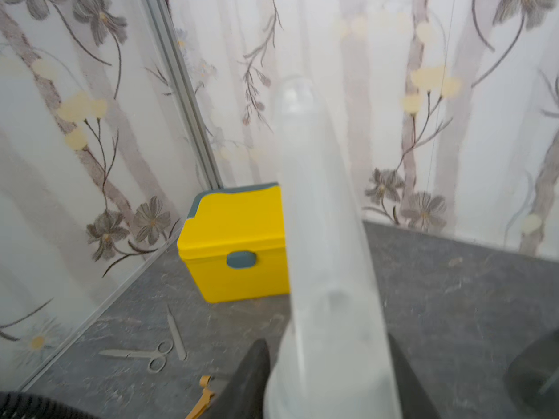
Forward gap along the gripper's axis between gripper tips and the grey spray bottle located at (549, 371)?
I'd say 17.8 cm.
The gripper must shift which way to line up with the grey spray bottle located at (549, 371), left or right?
Right, judging by the image.
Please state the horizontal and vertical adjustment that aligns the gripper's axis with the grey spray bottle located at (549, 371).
The gripper should go 28.5 cm to the right and 26.8 cm down.
